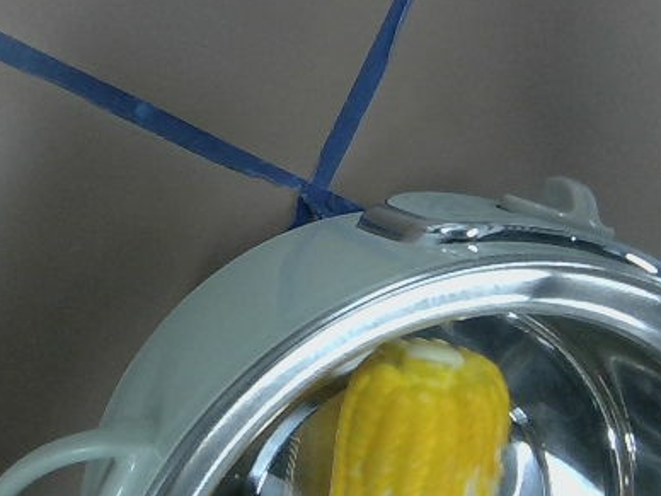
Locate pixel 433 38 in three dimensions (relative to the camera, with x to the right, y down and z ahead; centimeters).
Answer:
(4.4, -9.0, 34.2)

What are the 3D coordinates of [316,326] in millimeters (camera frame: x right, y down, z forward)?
(-4, 20, 202)

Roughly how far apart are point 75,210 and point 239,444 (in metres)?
0.148

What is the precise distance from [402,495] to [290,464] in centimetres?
5.7

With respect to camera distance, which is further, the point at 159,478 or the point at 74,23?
the point at 74,23

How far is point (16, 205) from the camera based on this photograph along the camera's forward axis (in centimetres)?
30.3

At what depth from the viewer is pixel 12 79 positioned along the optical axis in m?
0.298

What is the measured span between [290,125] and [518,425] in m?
0.153

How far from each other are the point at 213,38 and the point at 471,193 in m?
0.130

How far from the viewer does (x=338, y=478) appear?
258mm

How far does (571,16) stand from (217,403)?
0.835ft

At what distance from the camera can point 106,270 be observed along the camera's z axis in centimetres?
31.5

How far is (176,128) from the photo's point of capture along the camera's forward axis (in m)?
0.317

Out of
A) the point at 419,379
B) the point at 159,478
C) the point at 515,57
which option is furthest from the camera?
the point at 515,57

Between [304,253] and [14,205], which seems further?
[14,205]

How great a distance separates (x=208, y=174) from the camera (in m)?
0.322

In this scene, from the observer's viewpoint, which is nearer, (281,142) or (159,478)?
(159,478)

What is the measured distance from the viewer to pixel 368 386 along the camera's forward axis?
24.5 cm

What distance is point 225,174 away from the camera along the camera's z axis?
1.063ft

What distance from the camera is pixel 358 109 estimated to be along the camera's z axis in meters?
0.337

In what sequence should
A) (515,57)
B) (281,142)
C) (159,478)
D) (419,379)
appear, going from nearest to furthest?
1. (159,478)
2. (419,379)
3. (281,142)
4. (515,57)

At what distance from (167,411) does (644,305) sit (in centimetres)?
14.0

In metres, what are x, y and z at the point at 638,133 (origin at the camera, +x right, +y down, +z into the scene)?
(0.142, -0.053, 0.373)
